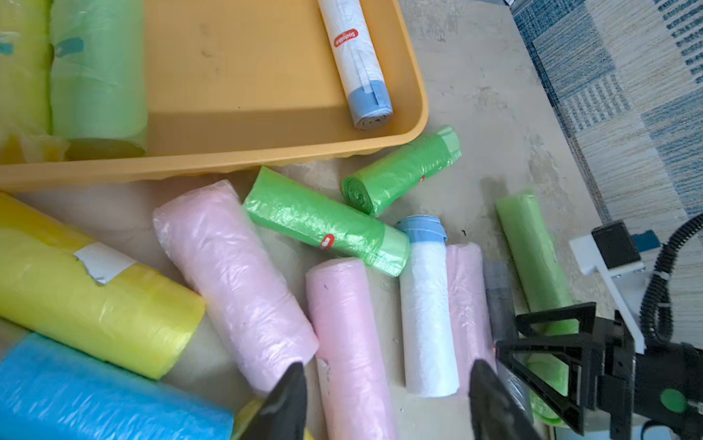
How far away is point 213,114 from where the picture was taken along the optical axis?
0.296 meters

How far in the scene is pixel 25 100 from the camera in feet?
0.698

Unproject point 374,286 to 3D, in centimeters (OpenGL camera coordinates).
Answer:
(2.3, -5.6, -33.6)

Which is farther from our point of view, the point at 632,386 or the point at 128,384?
the point at 632,386

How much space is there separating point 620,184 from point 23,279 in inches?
29.12

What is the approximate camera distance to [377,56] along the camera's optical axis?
355mm

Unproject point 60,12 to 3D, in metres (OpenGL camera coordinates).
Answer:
(-0.182, 0.124, -0.228)

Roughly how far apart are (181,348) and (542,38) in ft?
2.347

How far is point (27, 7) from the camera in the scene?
223 mm

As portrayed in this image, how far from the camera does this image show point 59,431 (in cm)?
19.8

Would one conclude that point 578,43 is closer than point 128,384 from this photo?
No

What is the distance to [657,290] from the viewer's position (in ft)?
0.802

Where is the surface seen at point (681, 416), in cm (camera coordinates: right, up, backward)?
(24.2, -13.4, -24.7)

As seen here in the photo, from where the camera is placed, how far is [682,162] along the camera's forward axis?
48.3 centimetres

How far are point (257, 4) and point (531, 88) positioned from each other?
460 millimetres

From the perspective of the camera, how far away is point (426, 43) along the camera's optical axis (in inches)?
17.73

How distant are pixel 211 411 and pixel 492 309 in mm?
248

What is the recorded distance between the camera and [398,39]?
33.4 centimetres

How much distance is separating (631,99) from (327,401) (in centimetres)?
62.0

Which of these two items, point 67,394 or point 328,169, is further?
point 328,169

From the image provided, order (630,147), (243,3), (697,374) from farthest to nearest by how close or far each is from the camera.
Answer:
(630,147)
(243,3)
(697,374)

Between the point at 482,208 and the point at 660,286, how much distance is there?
20.4cm

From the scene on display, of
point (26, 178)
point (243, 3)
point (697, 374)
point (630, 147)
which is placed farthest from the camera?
point (630, 147)
